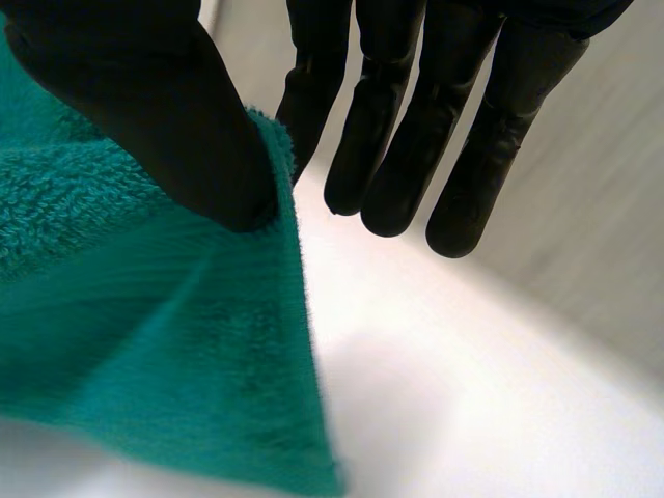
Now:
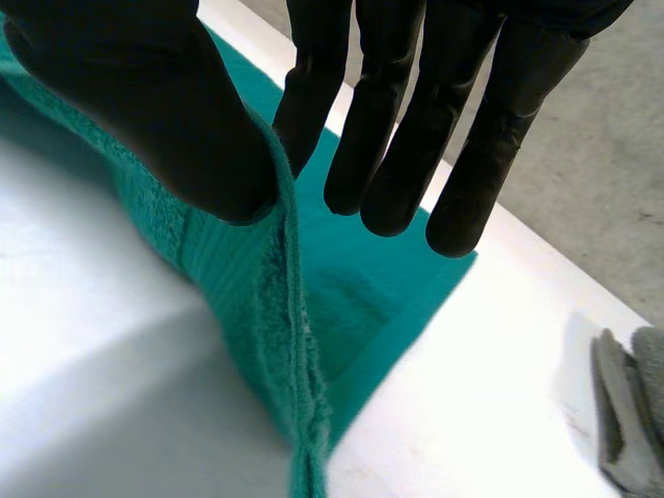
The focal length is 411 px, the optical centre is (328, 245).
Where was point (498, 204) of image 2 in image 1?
[552, 315]
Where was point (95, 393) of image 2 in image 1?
out of view
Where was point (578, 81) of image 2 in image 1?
[622, 177]
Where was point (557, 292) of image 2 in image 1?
[648, 443]
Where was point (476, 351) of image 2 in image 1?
out of view
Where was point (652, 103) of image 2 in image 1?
out of view
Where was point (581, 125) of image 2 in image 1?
[636, 223]
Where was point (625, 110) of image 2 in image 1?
out of view
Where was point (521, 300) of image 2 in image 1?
[601, 475]
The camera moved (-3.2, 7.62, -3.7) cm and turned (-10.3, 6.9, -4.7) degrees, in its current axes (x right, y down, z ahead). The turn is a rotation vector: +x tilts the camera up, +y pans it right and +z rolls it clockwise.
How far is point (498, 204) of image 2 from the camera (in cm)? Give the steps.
In image 1: (552, 315)
Lens distortion: small
Without the rotation = (552, 315) rotated by (10.3, -6.9, 4.7) degrees = (485, 254)
Parallax in y = 254 - 204 = 50 px
Pixels from centre = 254 - 245 = 9 px
Depth = (focal length * move down - pixels from centre * move ahead) / parallax = (411 * 7.62 - 9 * (-3.7)) / 50 = (3131.82 - (-33.3)) / 50 = 3165.12 / 50 = 63.3 cm
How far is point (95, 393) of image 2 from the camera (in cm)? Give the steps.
In image 1: out of view, so can't triangulate
Depth by eye ~ 14.6 cm
